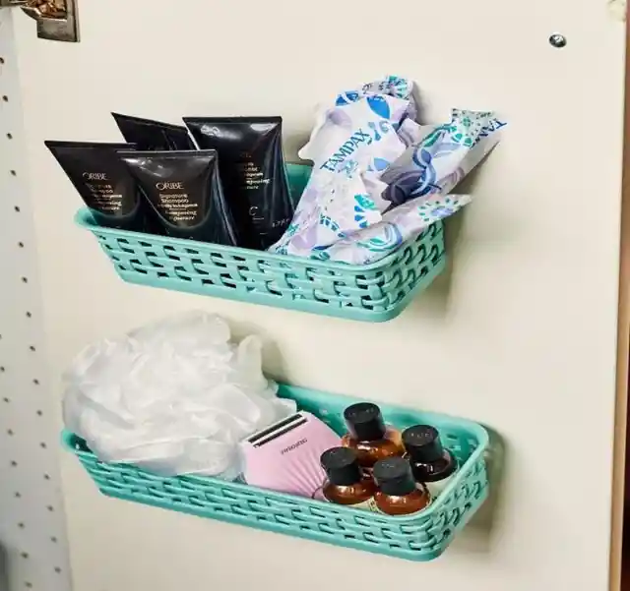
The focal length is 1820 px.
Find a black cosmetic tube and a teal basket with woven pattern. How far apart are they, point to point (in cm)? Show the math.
Black cosmetic tube: at (250, 173), depth ≈ 94.4 cm
Teal basket with woven pattern: at (310, 511), depth ≈ 96.3 cm
Offset in the image plane ≈ 18.0 cm
Depth offset = 96.3 - 94.4 = 1.9 cm
Straight-line distance = sqrt(offset in the image plane^2 + depth offset^2) = sqrt(18.0^2 + 1.9^2) = 18.1 cm
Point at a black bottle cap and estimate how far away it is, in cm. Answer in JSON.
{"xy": [342, 466], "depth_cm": 94.4}
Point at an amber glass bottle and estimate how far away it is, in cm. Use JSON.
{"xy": [428, 457], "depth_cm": 95.8}
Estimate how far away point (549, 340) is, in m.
0.961
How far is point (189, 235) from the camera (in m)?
0.946
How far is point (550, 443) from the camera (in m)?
0.986
